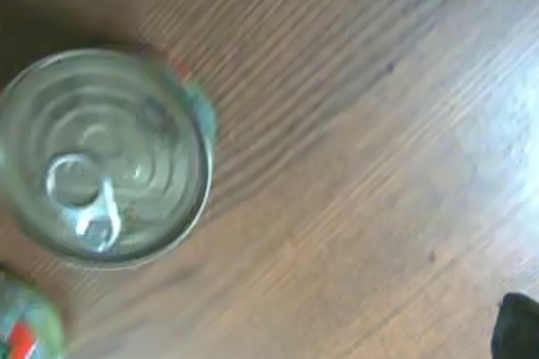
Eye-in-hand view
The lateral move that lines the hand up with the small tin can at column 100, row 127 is 4.5 cm to the left.
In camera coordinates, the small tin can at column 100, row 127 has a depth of 17.5 cm.
